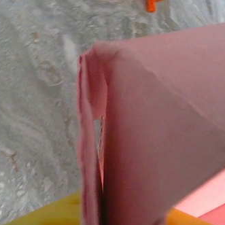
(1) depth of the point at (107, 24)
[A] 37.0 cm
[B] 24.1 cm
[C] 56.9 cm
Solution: [B] 24.1 cm
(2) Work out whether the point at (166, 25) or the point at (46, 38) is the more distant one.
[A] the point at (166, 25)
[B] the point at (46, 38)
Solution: [A] the point at (166, 25)
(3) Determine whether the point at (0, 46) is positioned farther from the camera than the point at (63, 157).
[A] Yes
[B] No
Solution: [B] No
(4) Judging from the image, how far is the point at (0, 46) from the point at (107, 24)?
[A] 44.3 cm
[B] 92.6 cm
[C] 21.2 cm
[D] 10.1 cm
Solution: [D] 10.1 cm
